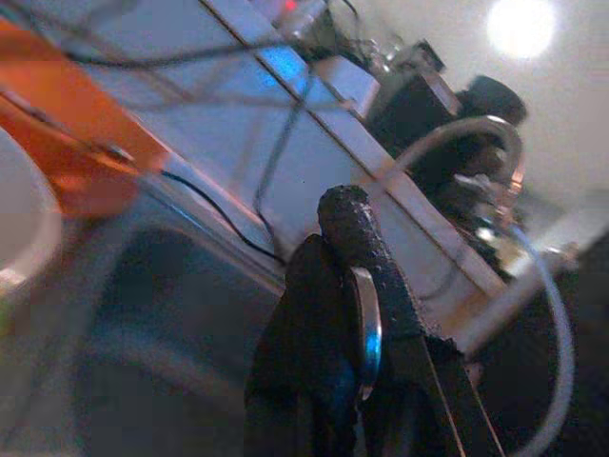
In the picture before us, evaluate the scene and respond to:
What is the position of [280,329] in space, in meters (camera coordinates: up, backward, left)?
(-0.016, -0.064, 0.005)

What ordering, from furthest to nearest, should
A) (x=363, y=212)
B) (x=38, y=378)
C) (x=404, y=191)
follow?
1. (x=404, y=191)
2. (x=38, y=378)
3. (x=363, y=212)

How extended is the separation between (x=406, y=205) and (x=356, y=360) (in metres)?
0.56

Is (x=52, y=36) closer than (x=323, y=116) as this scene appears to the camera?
Yes

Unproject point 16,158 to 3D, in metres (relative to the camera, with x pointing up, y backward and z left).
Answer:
(0.032, -0.162, 0.126)

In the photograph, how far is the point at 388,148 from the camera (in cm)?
57.9

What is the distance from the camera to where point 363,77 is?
482mm

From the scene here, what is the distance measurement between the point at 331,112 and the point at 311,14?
120 millimetres

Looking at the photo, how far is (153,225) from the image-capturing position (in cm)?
39.4

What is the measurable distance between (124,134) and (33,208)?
0.24 m

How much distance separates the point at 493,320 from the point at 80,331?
1.958 feet

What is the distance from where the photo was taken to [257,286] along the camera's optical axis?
50.3 centimetres

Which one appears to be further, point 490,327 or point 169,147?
point 490,327

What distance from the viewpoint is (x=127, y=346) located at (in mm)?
443

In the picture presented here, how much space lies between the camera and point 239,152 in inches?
20.60

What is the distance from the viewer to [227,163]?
526 mm

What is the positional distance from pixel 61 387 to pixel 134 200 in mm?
246

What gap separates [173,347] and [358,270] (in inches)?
18.52

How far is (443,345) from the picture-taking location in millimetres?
65

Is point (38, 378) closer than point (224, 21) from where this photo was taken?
Yes

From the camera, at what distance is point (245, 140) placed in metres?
0.52

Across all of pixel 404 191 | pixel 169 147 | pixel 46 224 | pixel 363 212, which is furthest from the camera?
pixel 404 191

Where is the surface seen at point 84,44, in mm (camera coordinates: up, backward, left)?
(206, -412, 246)
